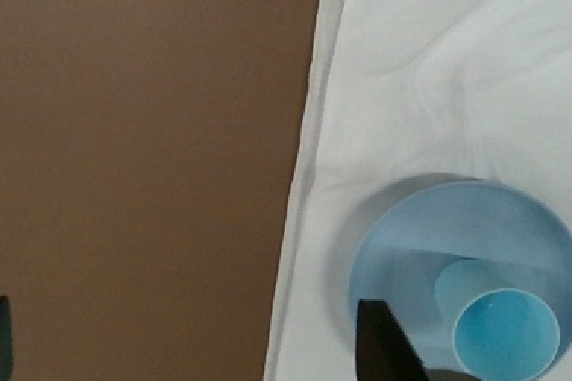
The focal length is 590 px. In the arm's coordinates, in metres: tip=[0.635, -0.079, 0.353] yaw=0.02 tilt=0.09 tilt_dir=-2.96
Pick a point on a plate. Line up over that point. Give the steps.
Plate: at (445, 225)
Going straight down, the gripper lands at: (244, 140)
Error right in the picture: about 0.172 m
Error up in the picture: about -0.073 m
Picture right, in the arm's axes = (cos(yaw), sin(yaw)) = (cos(0.02), sin(0.02)) = (1.000, 0.020)
Picture up, in the arm's axes = (-sin(yaw), cos(yaw)) = (-0.020, 1.000)
Move = error right * picture right + error up * picture up = 0.172 * (1.000, 0.020) + (-0.073) * (-0.020, 1.000) = (0.173, -0.070) m
Goal = tip + move = (0.635, -0.079) + (0.173, -0.070) = (0.808, -0.149) m
Length of the move = sqrt(0.173^2 + (-0.070)^2) = 0.187 m
Lined up to begin with (within 0.02 m)? 0.187 >= 0.02, so no
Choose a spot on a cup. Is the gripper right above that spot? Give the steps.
Cup: at (502, 330)
Going straight down, the gripper lands at: (244, 140)
Error right in the picture: about 0.206 m
Error up in the picture: about -0.145 m
Picture right, in the arm's axes = (cos(yaw), sin(yaw)) = (cos(0.02), sin(0.02)) = (1.000, 0.020)
Picture up, in the arm's axes = (-sin(yaw), cos(yaw)) = (-0.020, 1.000)
Move = error right * picture right + error up * picture up = 0.206 * (1.000, 0.020) + (-0.145) * (-0.020, 1.000) = (0.209, -0.141) m
Goal = tip + move = (0.635, -0.079) + (0.209, -0.141) = (0.844, -0.220) m
Length of the move = sqrt(0.209^2 + (-0.141)^2) = 0.252 m
Lined up (within 0.02 m)? 0.252 >= 0.02, so no
